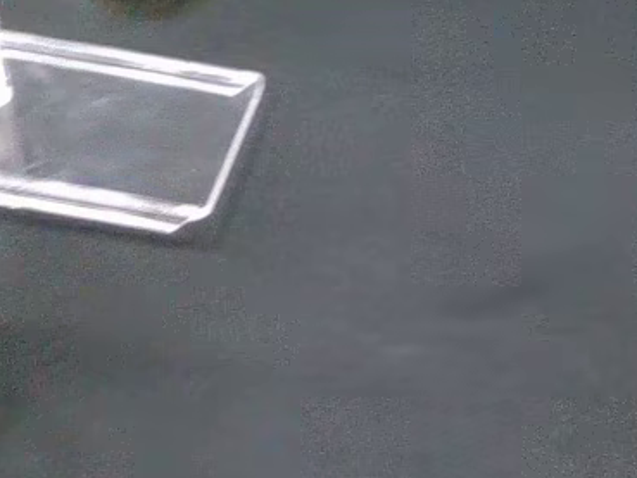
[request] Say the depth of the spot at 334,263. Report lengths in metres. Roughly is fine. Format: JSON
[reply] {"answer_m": 0.39}
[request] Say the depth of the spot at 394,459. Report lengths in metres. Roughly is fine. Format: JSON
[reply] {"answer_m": 0.32}
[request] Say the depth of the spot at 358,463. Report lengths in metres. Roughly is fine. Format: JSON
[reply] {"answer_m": 0.32}
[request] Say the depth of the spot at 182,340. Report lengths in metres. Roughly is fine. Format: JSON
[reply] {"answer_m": 0.36}
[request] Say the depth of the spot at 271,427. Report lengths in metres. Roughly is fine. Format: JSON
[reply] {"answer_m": 0.33}
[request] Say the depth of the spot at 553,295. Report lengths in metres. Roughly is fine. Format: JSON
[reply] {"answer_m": 0.38}
